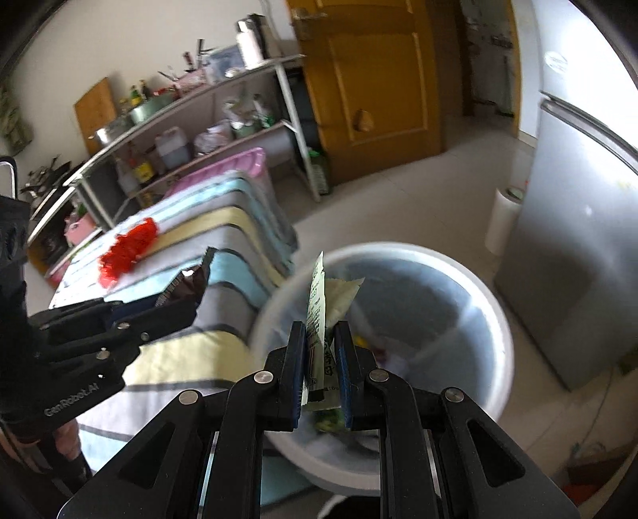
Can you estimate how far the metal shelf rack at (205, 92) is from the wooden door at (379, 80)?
81.9 cm
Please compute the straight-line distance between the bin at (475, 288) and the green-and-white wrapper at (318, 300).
17.6 cm
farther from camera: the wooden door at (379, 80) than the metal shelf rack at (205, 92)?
yes
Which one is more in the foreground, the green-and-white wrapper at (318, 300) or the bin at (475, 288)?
the green-and-white wrapper
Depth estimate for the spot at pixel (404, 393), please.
6.8 cm
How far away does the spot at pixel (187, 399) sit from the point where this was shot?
6.3 cm
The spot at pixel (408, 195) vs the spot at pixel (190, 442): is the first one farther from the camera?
yes
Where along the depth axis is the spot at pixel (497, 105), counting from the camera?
184.1 cm
